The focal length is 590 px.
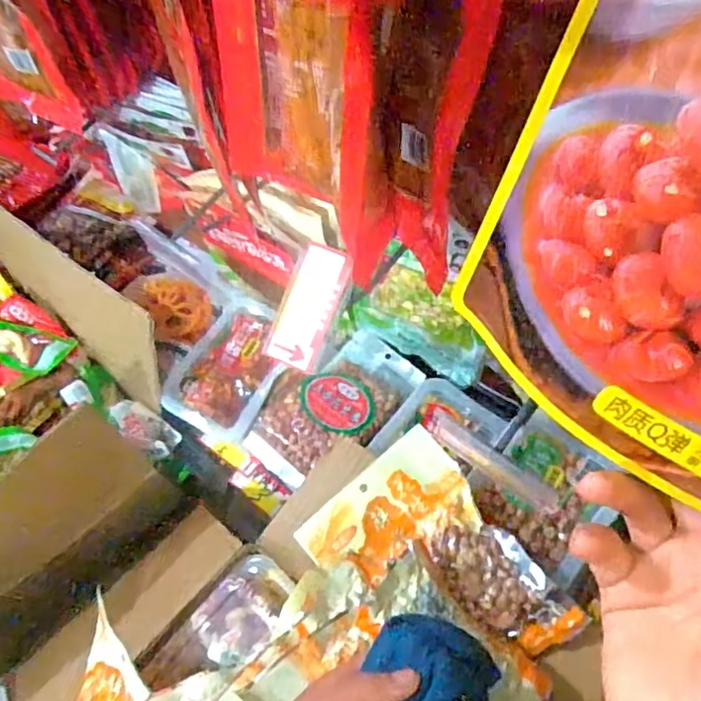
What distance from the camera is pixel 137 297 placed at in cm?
76.8

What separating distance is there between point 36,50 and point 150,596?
532 millimetres

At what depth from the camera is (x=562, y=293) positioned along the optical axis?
23.1cm

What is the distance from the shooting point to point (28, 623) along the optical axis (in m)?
0.655

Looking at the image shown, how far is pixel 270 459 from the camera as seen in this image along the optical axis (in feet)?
2.207

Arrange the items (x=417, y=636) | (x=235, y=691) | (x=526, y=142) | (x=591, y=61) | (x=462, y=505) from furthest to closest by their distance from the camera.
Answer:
1. (x=462, y=505)
2. (x=235, y=691)
3. (x=417, y=636)
4. (x=526, y=142)
5. (x=591, y=61)

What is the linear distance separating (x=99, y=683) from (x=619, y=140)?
20.29 inches

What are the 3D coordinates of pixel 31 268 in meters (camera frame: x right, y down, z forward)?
(-0.418, -0.107, 0.772)

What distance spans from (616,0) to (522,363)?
0.138 m

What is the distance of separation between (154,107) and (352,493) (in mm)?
461

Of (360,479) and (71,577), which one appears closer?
(360,479)

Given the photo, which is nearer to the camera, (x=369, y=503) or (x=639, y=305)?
(x=639, y=305)

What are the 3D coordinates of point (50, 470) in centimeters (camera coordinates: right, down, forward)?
(-28.8, 11.5, 56.5)

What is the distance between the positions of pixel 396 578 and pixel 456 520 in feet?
0.293

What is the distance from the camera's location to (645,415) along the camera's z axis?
227 mm

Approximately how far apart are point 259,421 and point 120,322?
193 mm

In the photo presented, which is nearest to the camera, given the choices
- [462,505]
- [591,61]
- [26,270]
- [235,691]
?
[591,61]

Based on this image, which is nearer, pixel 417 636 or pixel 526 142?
pixel 526 142

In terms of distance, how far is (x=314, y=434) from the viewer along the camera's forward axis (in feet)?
2.146

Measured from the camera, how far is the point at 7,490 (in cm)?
53.1

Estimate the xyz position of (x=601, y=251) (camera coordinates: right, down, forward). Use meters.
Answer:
(0.090, -0.035, 0.212)

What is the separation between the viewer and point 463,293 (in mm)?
281

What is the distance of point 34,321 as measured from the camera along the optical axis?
75.1cm
